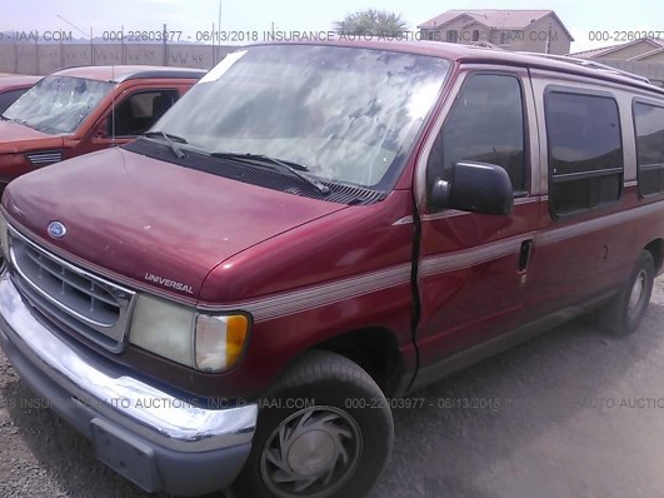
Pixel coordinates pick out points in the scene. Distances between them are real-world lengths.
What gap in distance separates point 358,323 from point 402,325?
0.31m

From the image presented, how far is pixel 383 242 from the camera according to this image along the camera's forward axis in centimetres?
272

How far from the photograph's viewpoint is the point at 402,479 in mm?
3218

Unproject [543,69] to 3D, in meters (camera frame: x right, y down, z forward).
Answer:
(1.19, -1.01, 3.74)

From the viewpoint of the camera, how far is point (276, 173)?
2966mm

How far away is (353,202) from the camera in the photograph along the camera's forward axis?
2726 mm

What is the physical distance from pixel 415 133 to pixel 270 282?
1056 millimetres

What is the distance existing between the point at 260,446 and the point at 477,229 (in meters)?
1.44

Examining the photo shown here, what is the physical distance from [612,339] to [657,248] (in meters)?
0.85

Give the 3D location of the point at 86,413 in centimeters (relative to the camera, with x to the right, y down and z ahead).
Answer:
(-92, 61, 248)

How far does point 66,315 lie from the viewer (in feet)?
8.97

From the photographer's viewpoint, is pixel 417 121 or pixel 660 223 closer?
pixel 417 121

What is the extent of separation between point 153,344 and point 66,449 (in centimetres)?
115

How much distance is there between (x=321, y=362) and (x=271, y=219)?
59cm

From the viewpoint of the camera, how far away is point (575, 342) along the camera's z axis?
5.15 m

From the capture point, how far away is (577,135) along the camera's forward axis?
3.91 metres

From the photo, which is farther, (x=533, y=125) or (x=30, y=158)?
(x=30, y=158)

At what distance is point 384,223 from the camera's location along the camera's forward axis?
2.72 m

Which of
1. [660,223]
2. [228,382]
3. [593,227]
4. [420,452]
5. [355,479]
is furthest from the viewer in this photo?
[660,223]

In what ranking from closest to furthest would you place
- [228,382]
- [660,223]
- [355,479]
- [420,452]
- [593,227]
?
[228,382] → [355,479] → [420,452] → [593,227] → [660,223]

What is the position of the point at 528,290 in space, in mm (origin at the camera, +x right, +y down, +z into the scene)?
(1092, 233, 3680)

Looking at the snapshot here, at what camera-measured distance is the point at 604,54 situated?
32.6m

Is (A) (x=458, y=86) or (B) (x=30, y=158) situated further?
(B) (x=30, y=158)
